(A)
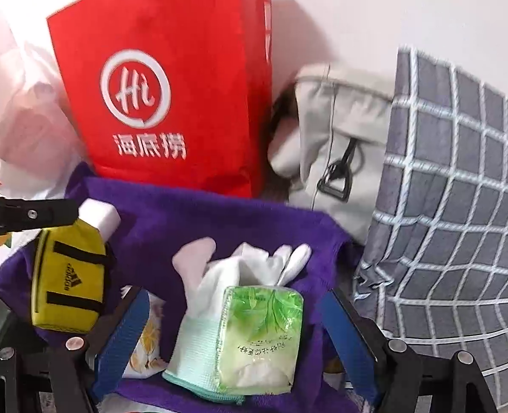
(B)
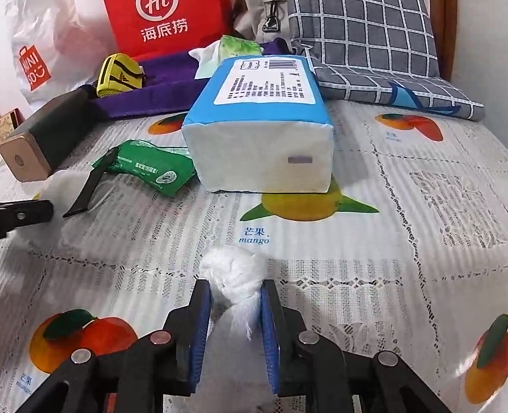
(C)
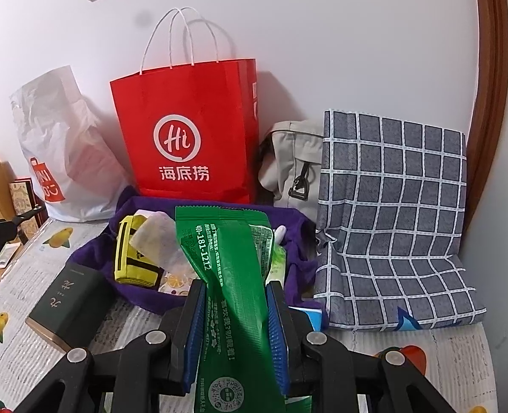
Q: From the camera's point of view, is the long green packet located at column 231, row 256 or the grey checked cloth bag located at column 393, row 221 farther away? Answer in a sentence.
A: I think the grey checked cloth bag.
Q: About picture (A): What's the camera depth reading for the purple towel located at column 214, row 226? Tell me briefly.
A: Looks like 28.5 cm.
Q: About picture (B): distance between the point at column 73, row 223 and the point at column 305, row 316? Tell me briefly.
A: ~18.2 cm
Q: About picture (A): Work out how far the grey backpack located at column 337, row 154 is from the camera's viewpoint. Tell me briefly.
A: Roughly 23.9 cm from the viewpoint.
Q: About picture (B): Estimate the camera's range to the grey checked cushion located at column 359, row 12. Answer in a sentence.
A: Its depth is about 31.2 cm.
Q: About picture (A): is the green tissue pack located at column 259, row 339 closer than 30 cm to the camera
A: Yes.
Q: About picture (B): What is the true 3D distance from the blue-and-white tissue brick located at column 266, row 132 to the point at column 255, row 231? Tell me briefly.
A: Straight line: 5.8 cm.
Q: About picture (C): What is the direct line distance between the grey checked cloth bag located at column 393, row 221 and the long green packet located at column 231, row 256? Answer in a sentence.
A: My estimate is 32.7 cm.
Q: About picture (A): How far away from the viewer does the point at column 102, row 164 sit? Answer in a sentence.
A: That's 30.5 cm.
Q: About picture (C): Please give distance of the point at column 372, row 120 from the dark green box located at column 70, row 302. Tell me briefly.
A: 47.2 cm
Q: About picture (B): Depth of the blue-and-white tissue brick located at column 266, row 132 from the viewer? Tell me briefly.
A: About 14.4 cm.
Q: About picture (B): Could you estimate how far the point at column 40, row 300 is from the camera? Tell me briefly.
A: About 12.4 cm.
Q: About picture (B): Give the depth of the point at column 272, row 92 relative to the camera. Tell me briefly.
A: Looks like 16.1 cm.
